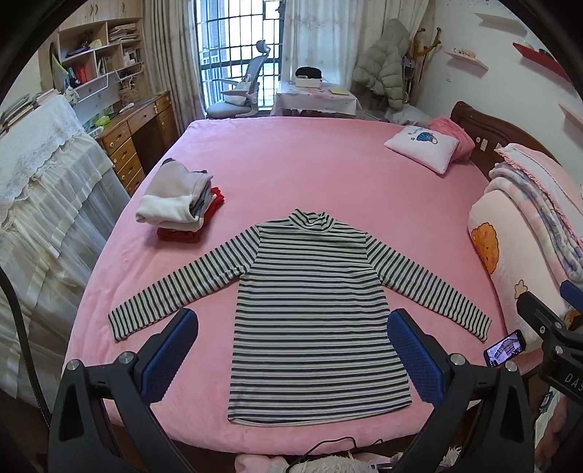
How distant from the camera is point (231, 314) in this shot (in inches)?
21.98

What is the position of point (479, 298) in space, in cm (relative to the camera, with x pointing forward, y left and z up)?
(58.4, -69.5, -19.0)

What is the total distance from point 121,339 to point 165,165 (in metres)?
0.602

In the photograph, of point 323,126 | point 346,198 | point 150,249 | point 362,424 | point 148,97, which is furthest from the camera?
point 148,97

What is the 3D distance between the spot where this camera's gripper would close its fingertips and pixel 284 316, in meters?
0.451

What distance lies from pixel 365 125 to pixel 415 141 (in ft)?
1.473

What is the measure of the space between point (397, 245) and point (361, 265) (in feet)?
0.585

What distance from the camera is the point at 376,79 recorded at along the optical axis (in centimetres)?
156.4

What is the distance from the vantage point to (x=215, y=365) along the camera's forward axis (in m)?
0.466

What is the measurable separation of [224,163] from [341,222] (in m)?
0.630

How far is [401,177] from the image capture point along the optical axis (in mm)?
984

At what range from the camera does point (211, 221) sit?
30.15 inches

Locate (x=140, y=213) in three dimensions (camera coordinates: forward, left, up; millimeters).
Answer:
(591, 469, 104)

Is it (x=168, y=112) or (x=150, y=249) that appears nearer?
(x=150, y=249)

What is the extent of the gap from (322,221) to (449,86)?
2.129 metres

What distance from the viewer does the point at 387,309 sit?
0.568 metres

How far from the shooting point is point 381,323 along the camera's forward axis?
54.8 centimetres

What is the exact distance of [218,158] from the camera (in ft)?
3.393

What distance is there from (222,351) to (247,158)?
34.77 inches

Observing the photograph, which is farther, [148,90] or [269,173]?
[148,90]

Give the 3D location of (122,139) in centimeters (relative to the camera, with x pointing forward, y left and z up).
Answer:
(127.0, 133.1, 85.6)

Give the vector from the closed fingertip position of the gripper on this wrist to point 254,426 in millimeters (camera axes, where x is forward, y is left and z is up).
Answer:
(247, 77, -366)

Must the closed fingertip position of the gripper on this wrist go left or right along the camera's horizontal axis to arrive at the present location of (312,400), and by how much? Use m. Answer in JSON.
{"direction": "right", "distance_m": 0.052}

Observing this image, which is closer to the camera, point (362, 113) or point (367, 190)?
point (367, 190)

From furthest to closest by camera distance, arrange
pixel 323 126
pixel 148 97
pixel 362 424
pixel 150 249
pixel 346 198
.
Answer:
pixel 148 97 > pixel 323 126 > pixel 346 198 > pixel 150 249 > pixel 362 424

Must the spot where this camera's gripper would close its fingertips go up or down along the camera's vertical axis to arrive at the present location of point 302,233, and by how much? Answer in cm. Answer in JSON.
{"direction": "up", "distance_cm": 7.6}

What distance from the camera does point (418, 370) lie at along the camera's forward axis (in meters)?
0.072
